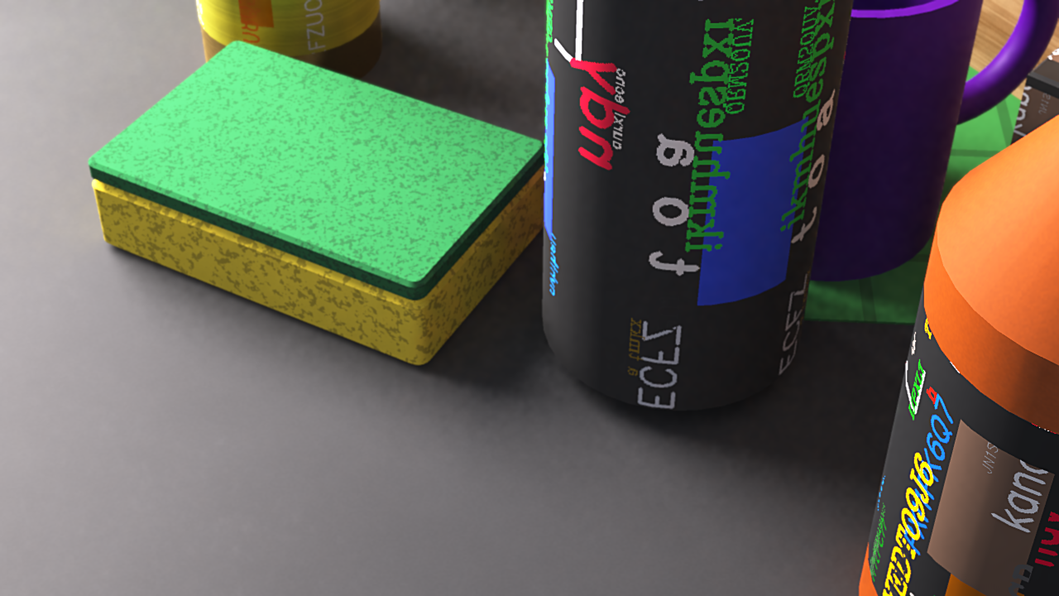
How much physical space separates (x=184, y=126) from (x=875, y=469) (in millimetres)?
195

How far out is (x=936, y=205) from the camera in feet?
1.454

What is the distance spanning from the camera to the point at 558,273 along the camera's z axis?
1.278 feet

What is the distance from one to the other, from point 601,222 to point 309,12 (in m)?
0.152

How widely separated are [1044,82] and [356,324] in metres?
0.169

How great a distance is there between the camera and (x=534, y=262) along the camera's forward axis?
0.443 metres

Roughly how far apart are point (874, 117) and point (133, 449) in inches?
7.49

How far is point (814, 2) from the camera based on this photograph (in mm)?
329

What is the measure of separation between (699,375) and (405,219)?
8.2 cm

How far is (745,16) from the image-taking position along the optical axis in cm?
32.3

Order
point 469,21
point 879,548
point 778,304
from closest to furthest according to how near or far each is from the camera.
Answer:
point 879,548, point 778,304, point 469,21

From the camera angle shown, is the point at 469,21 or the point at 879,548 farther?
the point at 469,21

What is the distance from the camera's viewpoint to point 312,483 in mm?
386

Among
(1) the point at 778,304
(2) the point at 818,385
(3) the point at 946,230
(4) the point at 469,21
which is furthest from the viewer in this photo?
(4) the point at 469,21

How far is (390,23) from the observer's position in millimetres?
528

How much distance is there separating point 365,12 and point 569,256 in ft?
0.479

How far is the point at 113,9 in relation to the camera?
53.3cm

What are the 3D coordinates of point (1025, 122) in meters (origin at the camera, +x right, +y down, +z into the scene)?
(0.112, -0.040, 0.384)

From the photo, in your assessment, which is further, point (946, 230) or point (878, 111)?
point (878, 111)

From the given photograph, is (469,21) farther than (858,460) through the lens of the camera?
Yes

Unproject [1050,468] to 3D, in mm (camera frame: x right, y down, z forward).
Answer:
(87, 29, 285)

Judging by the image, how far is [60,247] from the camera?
1.466 feet

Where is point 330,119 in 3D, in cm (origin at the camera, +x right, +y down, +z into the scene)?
(-5.2, -4.6, 44.2)
